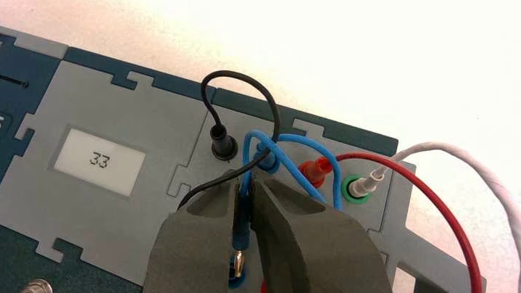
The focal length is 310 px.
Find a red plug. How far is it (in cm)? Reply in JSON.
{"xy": [318, 168], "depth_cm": 15.1}
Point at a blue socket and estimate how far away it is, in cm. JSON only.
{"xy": [241, 277], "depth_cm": 14.8}
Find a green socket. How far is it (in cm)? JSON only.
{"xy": [347, 194], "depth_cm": 15.2}
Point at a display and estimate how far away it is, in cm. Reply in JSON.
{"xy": [99, 161], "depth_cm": 17.4}
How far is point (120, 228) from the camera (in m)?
0.162
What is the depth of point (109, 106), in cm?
18.1
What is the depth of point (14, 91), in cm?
19.0
